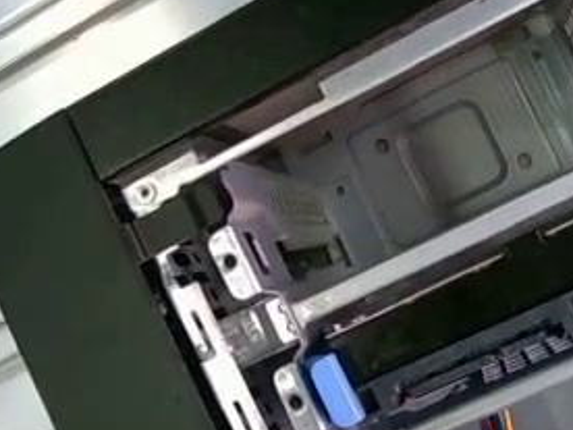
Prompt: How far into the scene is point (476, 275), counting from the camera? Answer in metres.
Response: 0.185 metres

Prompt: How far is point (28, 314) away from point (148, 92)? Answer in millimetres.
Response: 57 millimetres

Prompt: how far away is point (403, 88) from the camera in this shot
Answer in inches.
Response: 13.2 inches

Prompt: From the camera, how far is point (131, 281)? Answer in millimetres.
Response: 180 millimetres

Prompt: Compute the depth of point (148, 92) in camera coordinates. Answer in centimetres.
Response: 17.9 centimetres

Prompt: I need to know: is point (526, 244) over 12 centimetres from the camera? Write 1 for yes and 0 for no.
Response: 1

